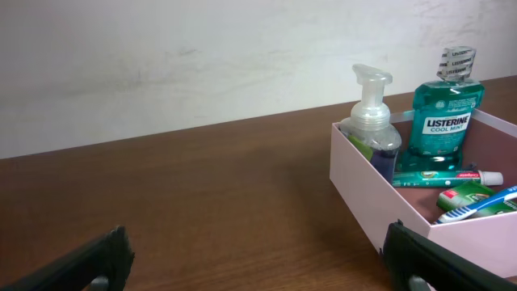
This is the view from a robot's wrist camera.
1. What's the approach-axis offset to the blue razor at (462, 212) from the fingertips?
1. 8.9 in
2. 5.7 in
2
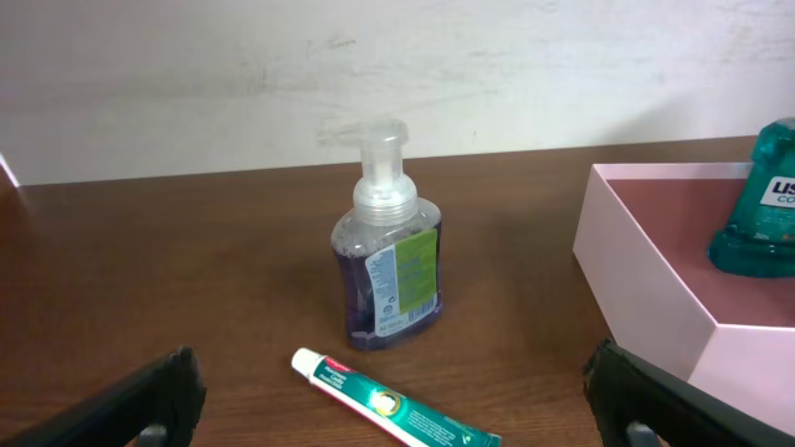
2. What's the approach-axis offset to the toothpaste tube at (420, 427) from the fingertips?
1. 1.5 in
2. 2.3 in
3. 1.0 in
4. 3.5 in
4
